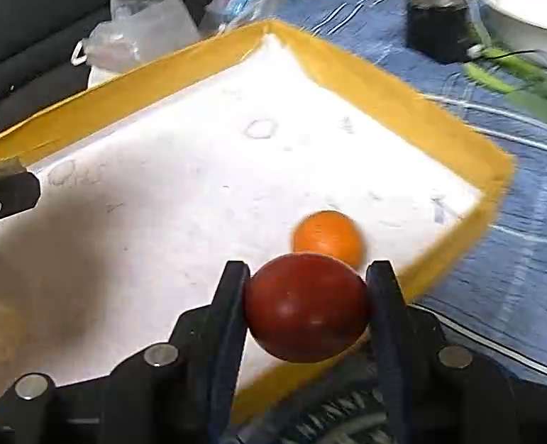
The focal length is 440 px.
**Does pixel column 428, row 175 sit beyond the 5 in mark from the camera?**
yes

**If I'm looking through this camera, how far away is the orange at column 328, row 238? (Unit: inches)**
From the lens, the orange at column 328, row 238 is about 7.9 in away.

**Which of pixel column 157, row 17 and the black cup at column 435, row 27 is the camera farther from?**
In this photo, of pixel column 157, row 17 and the black cup at column 435, row 27, the more distant one is pixel column 157, row 17.

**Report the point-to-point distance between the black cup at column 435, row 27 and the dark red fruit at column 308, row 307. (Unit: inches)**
The vector from the black cup at column 435, row 27 to the dark red fruit at column 308, row 307 has a length of 12.0 in.

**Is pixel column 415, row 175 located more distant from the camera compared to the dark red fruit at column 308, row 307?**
yes

